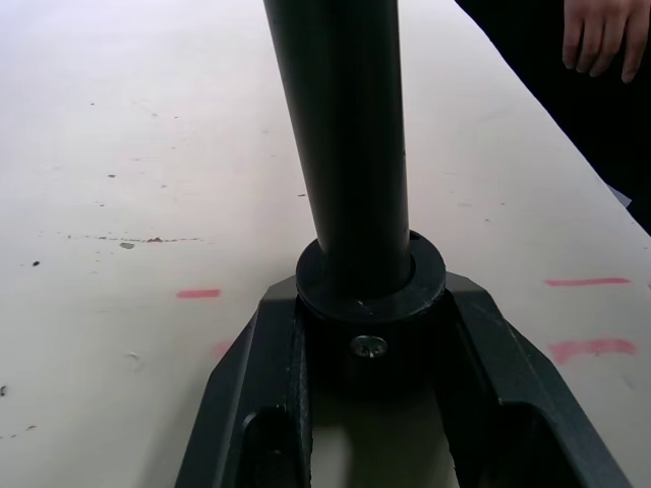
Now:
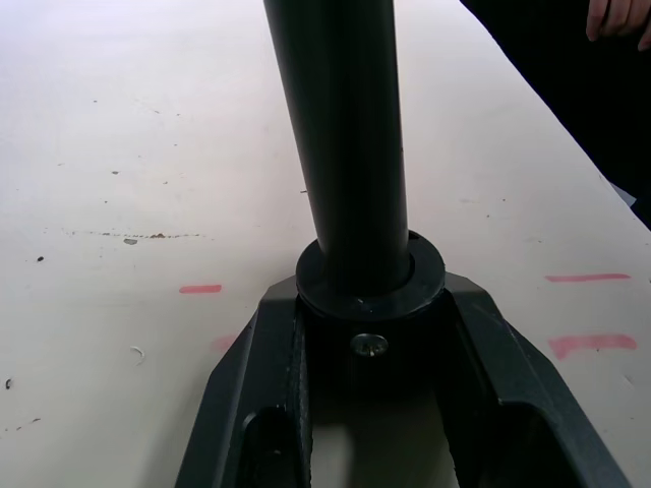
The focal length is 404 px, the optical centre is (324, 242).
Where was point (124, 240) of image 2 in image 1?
[121, 244]
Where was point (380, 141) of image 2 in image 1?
[383, 145]
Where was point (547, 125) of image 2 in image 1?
[545, 128]
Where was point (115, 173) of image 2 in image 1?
[111, 176]
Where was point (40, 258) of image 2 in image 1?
[35, 263]
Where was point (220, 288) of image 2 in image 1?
[218, 292]
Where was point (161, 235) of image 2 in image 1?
[158, 239]
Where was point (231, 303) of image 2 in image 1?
[229, 307]
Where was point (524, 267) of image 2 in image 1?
[524, 271]
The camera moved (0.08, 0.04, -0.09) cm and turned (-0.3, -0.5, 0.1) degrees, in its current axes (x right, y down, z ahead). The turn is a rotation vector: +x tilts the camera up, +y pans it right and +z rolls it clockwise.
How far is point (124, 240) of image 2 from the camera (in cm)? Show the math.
Match in image 1: (121, 244)
Lens distortion: small
Corrected for the turn = (121, 244) rotated by (0.3, 0.5, -0.1) degrees = (125, 242)
Shift in y = 242 - 240 = 2 px, too small to triangulate
Depth by eye: about 12.7 cm
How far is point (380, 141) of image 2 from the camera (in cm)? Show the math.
Match in image 1: (383, 145)
Lens distortion: small
Corrected for the turn = (383, 145) rotated by (0.3, 0.5, -0.1) degrees = (387, 143)
Shift in x = 387 - 380 = 7 px, too small to triangulate
Depth by eye: about 6.0 cm
